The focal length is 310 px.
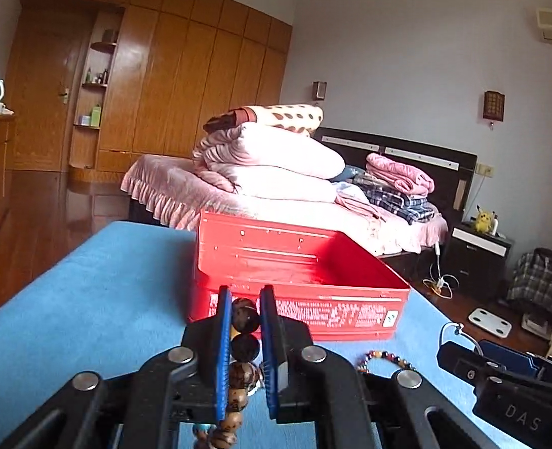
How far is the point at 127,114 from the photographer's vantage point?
2.944 meters

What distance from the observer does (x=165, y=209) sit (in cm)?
159.9

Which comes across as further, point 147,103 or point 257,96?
point 257,96

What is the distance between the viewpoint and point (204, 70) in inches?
130.60

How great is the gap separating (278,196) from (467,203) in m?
1.821

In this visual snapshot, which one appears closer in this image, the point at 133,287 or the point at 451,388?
the point at 451,388

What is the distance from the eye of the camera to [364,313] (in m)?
0.321

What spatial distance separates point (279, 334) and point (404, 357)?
28.9 cm

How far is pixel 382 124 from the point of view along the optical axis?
9.449 feet

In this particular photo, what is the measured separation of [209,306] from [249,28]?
411.0 centimetres

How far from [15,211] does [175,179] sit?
1.369 metres

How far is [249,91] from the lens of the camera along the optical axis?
148.18 inches

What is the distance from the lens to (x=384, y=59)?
2.799m

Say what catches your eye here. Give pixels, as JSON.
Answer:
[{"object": "wooden bead bracelet", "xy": [239, 368]}]

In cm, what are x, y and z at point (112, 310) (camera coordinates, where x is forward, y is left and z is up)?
(28.0, 16.6, -9.0)

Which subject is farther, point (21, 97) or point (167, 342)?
point (21, 97)

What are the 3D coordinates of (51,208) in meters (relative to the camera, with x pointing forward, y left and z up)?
(1.964, 1.736, 0.113)

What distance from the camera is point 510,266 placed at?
188.7 centimetres
